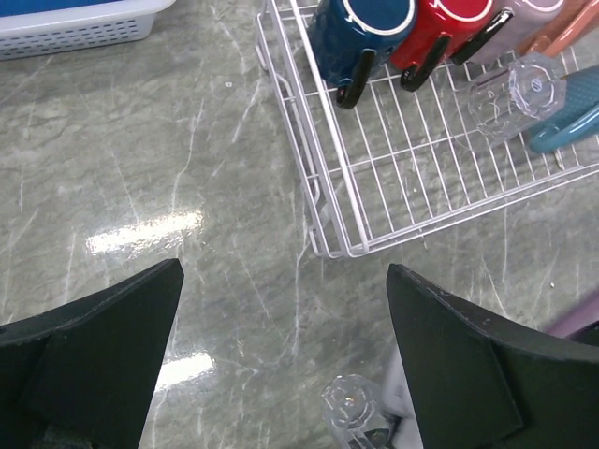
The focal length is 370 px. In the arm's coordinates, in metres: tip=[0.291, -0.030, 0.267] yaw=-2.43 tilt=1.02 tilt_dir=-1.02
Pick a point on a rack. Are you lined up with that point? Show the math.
Rack: pixel (412, 187)
Going straight down, the gripper lands at: (235, 269)
Error right in the image ≈ 0.216 m
Error up in the image ≈ 0.104 m
Image right, in the arm's axes = (cos(yaw), sin(yaw)) = (cos(-2.43), sin(-2.43)) = (-0.757, -0.653)
Image up, in the arm's axes = (-sin(yaw), cos(yaw)) = (0.653, -0.757)
Move = error right × image right + error up × image up = 0.216 × (-0.757, -0.653) + 0.104 × (0.653, -0.757) = (-0.096, -0.220) m
New position = tip + move = (0.291, -0.030) + (-0.096, -0.220) = (0.195, -0.250) m
Distance to move = √((-0.096)² + (-0.220)²) = 0.240 m
Lined up (within 0.02 m)? 0.240 ≥ 0.02, so no
